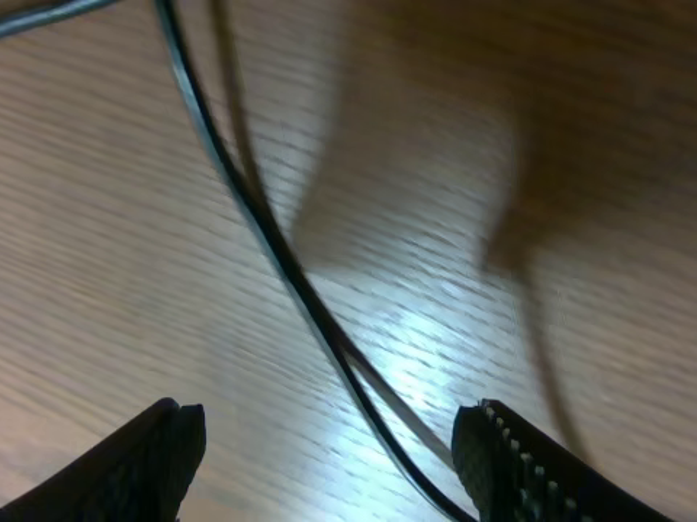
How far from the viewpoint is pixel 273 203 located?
11.8cm

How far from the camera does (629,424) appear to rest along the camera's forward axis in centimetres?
12.4

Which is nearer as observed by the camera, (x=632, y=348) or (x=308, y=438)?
(x=632, y=348)

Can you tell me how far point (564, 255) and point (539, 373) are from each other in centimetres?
3.4

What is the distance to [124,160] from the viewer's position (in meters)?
0.122

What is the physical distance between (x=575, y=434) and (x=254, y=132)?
115 millimetres

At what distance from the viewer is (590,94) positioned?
0.094 metres

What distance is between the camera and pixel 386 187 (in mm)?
110

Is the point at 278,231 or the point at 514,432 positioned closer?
the point at 514,432

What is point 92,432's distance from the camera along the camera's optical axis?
177 millimetres

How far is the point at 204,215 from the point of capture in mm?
124

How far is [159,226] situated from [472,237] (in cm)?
8.3

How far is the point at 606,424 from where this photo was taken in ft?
0.413

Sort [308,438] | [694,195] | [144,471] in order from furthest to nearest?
[308,438] > [694,195] > [144,471]

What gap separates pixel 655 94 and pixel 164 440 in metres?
0.112

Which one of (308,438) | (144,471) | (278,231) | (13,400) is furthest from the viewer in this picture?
(13,400)

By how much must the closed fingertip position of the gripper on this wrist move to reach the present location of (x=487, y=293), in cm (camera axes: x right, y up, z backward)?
(3.9, 2.6, -2.2)

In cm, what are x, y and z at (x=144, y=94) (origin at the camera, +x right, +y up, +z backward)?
(-5.0, 4.1, -11.3)

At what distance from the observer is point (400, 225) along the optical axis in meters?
0.114

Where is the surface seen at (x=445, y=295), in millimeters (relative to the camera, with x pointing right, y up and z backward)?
(24, -9, -120)

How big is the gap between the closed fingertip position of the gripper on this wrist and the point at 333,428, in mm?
56

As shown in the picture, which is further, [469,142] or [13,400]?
[13,400]

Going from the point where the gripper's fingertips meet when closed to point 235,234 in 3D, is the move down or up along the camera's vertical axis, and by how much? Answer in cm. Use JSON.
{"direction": "up", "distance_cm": 4.1}

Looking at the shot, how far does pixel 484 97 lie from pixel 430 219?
2.9 centimetres

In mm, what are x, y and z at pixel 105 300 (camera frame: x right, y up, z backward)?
(-77, -13, -145)

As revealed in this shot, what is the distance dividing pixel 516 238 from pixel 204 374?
10.3 centimetres

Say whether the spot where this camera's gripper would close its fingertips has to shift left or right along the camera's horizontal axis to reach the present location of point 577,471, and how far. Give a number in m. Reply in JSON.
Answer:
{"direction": "right", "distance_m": 0.038}
